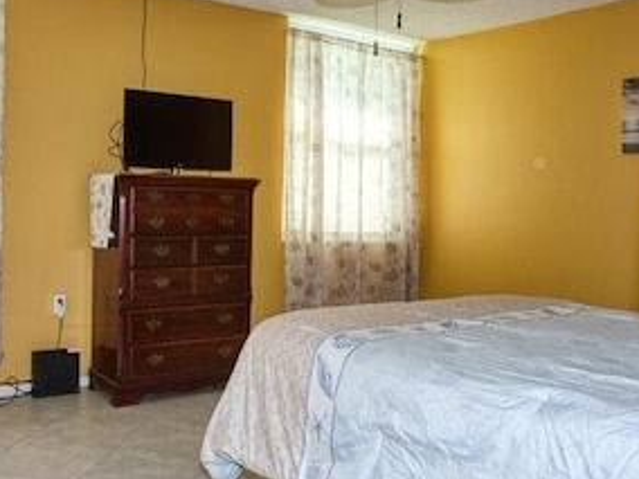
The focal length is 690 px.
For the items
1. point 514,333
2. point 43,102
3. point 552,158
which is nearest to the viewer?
point 514,333

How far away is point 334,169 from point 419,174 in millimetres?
844

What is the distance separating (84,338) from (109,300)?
414mm

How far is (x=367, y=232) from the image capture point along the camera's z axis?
17.0ft

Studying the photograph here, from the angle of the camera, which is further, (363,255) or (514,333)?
(363,255)

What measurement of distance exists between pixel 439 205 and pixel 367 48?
53.3 inches

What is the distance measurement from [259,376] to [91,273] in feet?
6.76

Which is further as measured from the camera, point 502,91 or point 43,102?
point 502,91

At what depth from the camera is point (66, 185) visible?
392cm

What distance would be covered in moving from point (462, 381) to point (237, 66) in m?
3.28

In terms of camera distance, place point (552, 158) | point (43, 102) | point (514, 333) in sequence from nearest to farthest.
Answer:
point (514, 333), point (43, 102), point (552, 158)

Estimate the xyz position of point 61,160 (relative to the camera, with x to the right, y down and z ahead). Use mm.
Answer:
(-1516, -464, 3888)

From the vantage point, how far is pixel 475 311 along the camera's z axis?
278 centimetres

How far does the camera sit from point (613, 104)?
14.3 ft

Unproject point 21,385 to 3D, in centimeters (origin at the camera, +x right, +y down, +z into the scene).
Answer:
(-169, 82, 378)

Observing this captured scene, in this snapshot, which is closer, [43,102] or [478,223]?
[43,102]

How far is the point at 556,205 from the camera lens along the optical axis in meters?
4.72

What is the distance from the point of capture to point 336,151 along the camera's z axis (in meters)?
4.98

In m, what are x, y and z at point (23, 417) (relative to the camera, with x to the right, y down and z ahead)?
(-1.50, 0.89, 3.39)

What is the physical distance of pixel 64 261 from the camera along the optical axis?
12.9ft

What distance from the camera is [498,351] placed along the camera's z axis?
2.07 meters

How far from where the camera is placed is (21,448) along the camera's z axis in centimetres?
297

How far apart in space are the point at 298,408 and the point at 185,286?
5.96 ft
